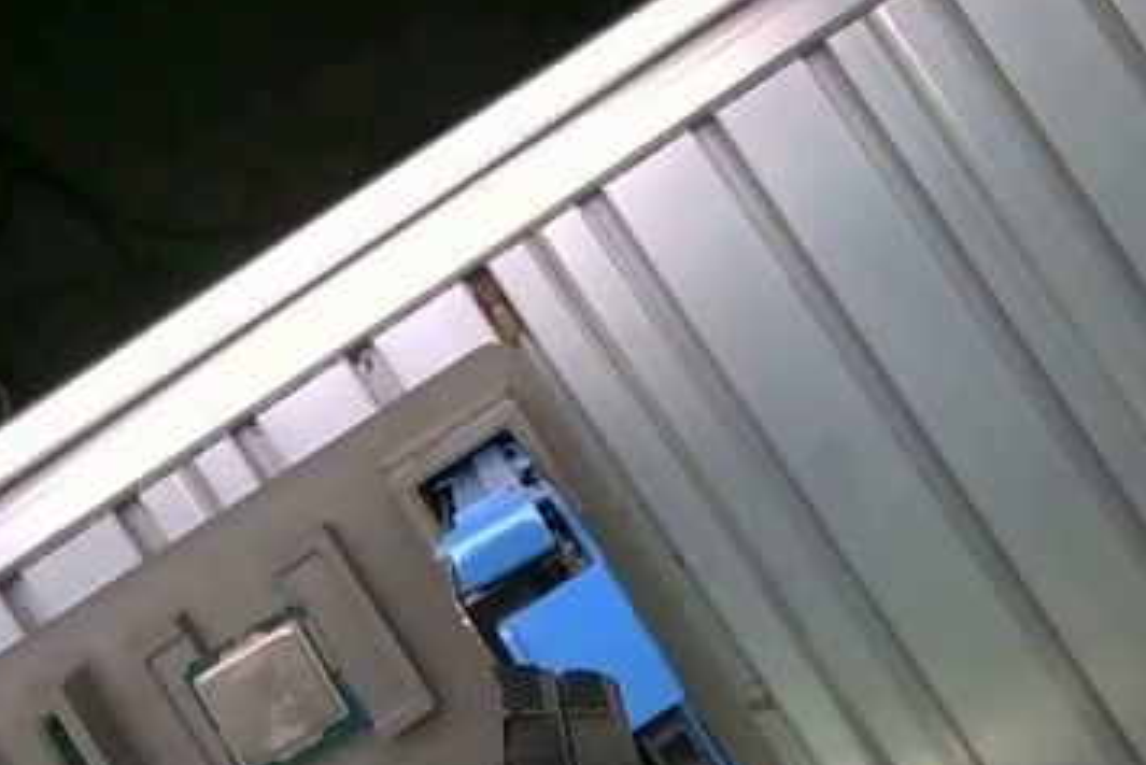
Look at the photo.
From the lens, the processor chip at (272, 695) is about 13.4 inches away.
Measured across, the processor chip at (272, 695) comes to 1.3 inches.
